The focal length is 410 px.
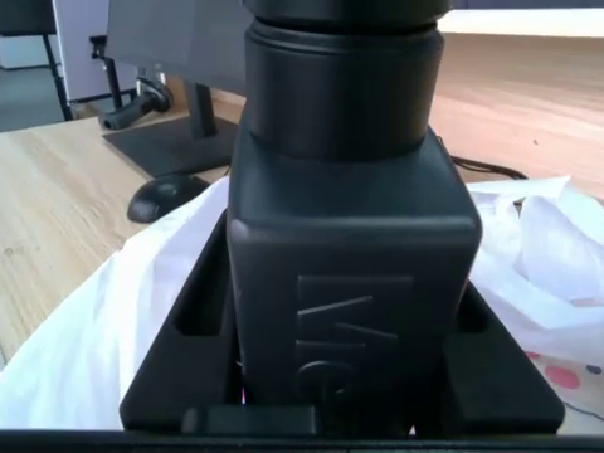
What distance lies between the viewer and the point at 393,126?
0.211 feet

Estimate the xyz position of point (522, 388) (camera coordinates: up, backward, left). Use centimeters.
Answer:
(-2.8, -7.1, -3.8)

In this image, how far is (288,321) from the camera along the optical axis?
6.5 cm

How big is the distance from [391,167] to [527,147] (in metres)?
0.484

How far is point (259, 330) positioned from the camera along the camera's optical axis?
0.066 meters

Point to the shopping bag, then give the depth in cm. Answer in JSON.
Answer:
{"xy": [592, 277], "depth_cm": 25.9}

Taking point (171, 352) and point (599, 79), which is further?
point (599, 79)

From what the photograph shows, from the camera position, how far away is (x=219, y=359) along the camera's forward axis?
0.073 meters

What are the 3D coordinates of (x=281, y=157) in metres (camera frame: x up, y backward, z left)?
(0.011, -0.067, 0.003)

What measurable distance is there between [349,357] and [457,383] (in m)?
0.019

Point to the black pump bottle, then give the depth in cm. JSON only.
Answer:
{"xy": [346, 252], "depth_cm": 5.8}

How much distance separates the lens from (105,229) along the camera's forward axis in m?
0.455

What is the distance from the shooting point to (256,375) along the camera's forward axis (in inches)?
2.88

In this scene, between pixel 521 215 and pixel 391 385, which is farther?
pixel 521 215

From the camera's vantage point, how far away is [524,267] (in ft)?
0.924

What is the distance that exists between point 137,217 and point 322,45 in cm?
45.3

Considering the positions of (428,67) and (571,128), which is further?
(571,128)

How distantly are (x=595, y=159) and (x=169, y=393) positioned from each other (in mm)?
502

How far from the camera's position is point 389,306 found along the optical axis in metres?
0.064
